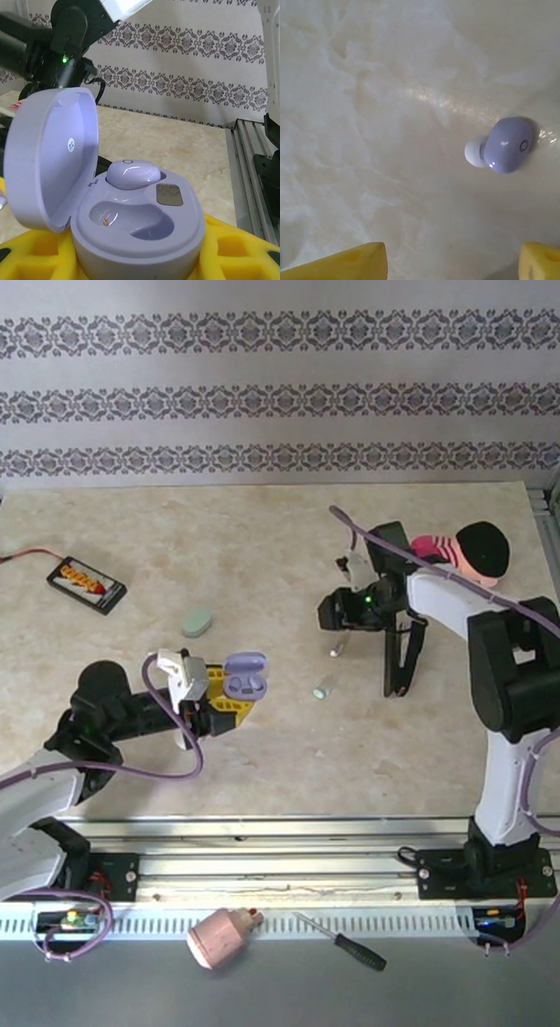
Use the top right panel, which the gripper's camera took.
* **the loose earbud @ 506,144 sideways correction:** right: 19 millimeters
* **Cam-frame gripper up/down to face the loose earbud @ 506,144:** up
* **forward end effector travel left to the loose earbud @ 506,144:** 29 millimeters
